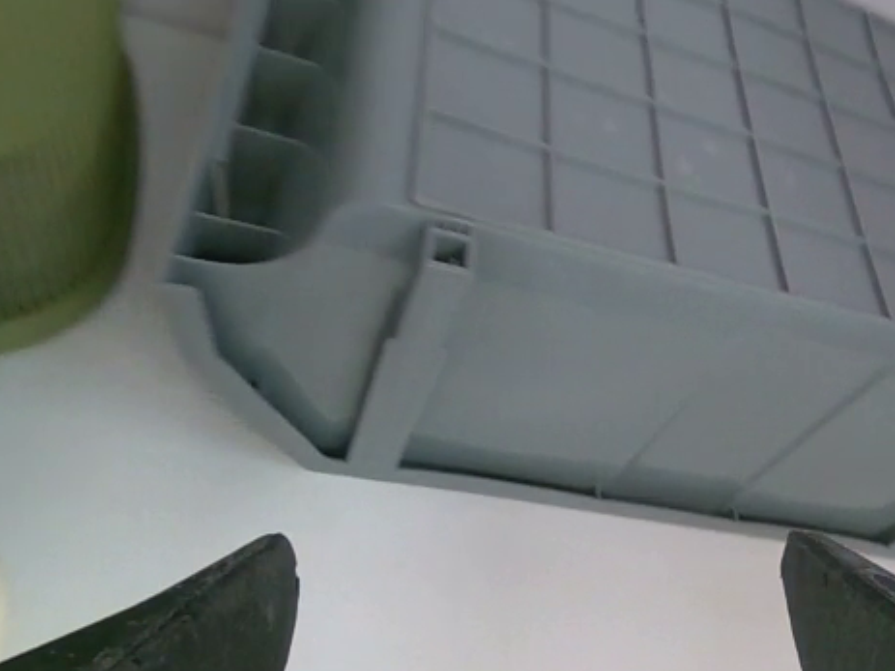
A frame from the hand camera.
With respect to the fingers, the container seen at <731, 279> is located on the right.
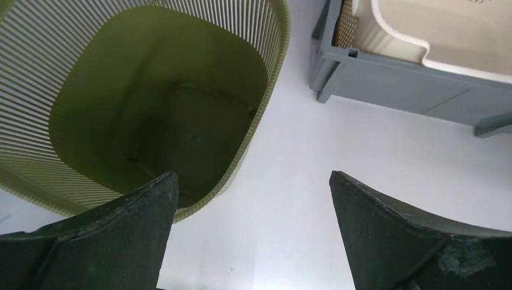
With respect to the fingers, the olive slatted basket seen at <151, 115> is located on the left.
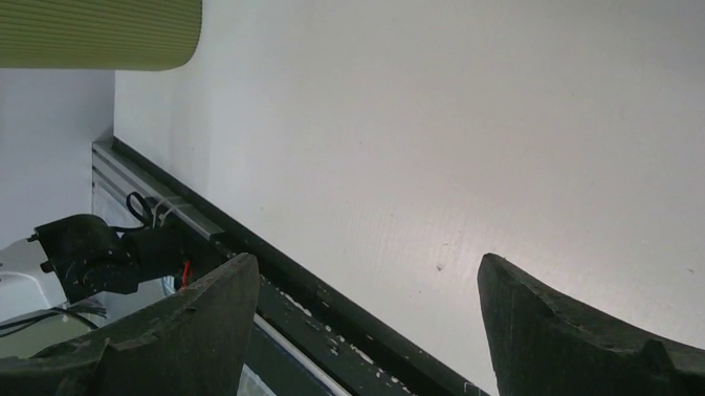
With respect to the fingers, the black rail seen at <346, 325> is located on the left.
